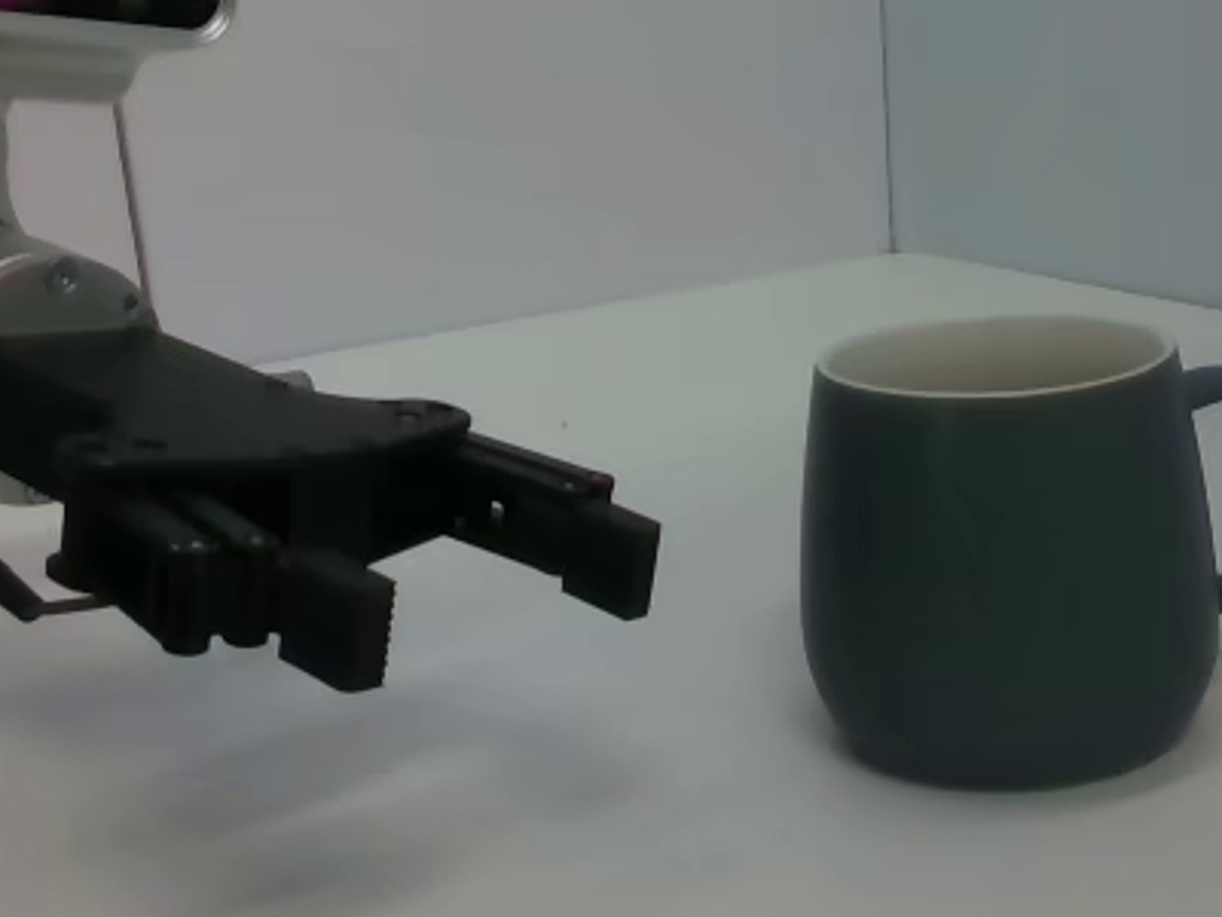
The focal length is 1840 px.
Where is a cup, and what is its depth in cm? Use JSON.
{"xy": [1018, 594], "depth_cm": 38.7}
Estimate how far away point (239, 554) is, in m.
0.336
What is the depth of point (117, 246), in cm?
86.6
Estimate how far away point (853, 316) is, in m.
0.911
